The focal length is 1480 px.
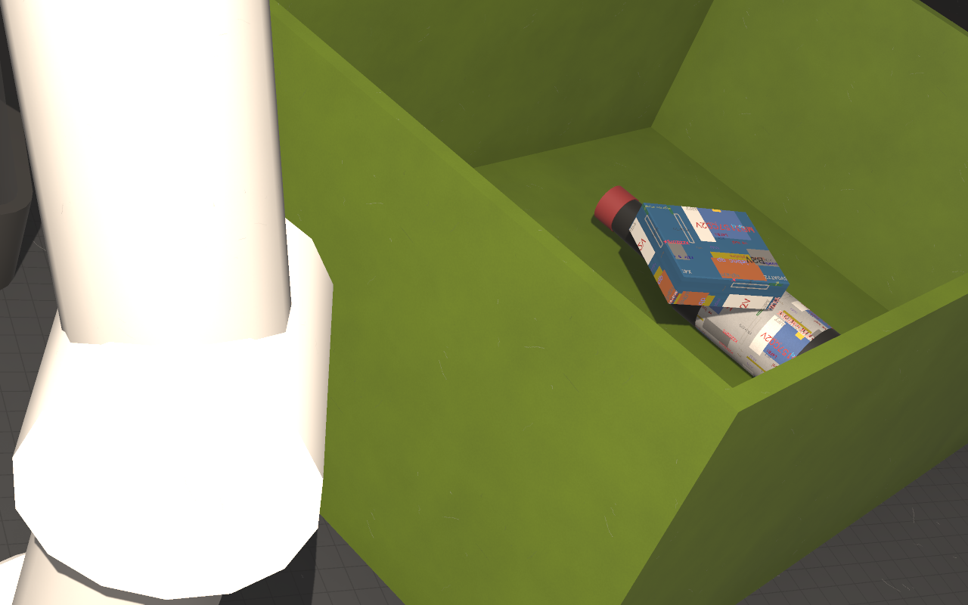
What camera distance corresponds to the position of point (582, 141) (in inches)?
48.36

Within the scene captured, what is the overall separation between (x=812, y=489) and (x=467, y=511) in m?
0.20

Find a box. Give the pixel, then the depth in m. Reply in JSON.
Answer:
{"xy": [708, 257], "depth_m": 0.976}

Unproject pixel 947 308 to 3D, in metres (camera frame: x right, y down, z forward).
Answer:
(0.233, 0.003, 0.743)

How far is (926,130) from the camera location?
113.7cm

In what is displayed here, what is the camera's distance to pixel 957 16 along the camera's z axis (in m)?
4.67

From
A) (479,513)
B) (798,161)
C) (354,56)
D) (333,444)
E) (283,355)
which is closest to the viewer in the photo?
(283,355)

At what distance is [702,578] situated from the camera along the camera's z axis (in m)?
0.74

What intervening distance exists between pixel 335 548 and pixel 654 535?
201mm

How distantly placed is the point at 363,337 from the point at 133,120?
12.42 inches

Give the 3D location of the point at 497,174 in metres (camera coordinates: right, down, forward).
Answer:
(0.010, -0.098, 1.135)

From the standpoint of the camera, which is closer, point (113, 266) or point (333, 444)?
point (113, 266)

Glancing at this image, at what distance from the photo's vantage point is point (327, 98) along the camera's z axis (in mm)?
708

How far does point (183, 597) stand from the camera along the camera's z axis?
51.8cm

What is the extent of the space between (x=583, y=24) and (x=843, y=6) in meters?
0.21

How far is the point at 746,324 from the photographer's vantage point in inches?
39.76

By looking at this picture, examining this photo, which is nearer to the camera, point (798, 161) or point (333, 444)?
point (333, 444)

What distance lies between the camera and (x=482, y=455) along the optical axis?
693mm
